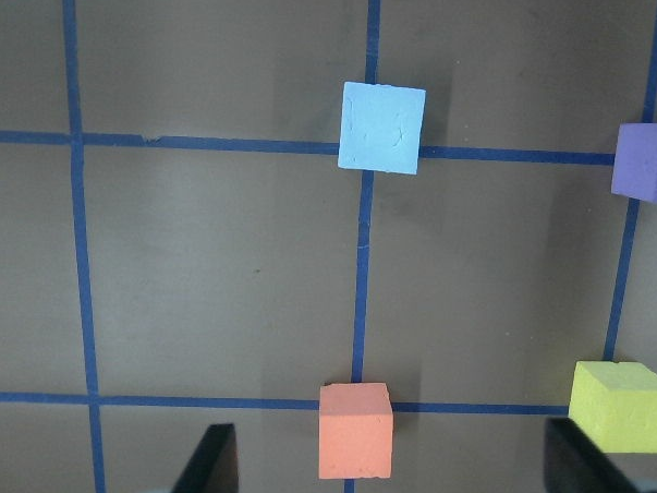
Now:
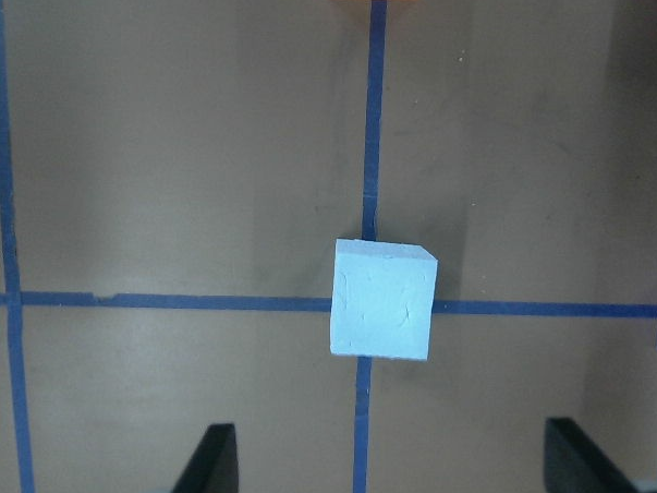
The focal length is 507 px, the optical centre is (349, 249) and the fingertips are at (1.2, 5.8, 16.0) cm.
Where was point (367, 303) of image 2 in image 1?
[369, 125]
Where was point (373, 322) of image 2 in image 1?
[373, 141]
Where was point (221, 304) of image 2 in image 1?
[248, 147]
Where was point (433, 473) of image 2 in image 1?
[422, 296]
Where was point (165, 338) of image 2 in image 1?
[201, 176]
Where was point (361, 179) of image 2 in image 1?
[364, 38]
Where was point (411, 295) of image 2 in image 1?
[404, 119]
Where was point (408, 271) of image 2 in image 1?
[402, 98]
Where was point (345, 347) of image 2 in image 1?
[350, 162]
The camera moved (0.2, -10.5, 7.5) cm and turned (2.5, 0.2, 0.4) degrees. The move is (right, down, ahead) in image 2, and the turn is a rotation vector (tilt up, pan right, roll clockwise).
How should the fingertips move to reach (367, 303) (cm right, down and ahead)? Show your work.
In image 1: (369, 125)
Lens distortion: small
Corrected for the turn = (369, 125) rotated by (-2.5, -0.2, -0.4) degrees = (366, 148)
Parallax in y = 148 - 303 = -155 px
Pixels from centre = 148 - 249 = -101 px
Depth = (focal length * move down - pixels from centre * move ahead) / parallax = (507 * (-10.5) - (-101) * 7.5) / (-155) = (-5323.5 - (-757.5)) / (-155) = -4566 / (-155) = 29.5 cm
Right of the camera = (x - centre x) * depth / focal length = (367 - 349) * 29.5 / 507 = 1.0 cm
Down from the camera = (y - centre y) * depth / focal length = (303 - 249) * 29.5 / 507 = 3.1 cm
Offset = (right, down, depth) - fingertips = (1.0, 3.1, 29.5) - (1.2, 5.8, 16.0) = (-0.2, -2.7, 13.5) cm
Between the fingers? no
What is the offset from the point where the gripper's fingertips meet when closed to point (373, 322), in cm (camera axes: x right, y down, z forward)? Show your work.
In image 1: (373, 141)
Lens distortion: small
Corrected for the turn = (373, 141) rotated by (-2.5, -0.2, -0.4) degrees = (370, 164)
Parallax in y = 164 - 322 = -158 px
Pixels from centre = 164 - 249 = -85 px
Depth = (focal length * move down - pixels from centre * move ahead) / parallax = (507 * (-10.5) - (-85) * 7.5) / (-158) = (-5323.5 - (-637.5)) / (-158) = -4686 / (-158) = 29.7 cm
Right of the camera = (x - centre x) * depth / focal length = (373 - 349) * 29.7 / 507 = 1.4 cm
Down from the camera = (y - centre y) * depth / focal length = (322 - 249) * 29.7 / 507 = 4.3 cm
Offset = (right, down, depth) - fingertips = (1.4, 4.3, 29.7) - (1.2, 5.8, 16.0) = (0.2, -1.5, 13.7) cm
Between the fingers? no
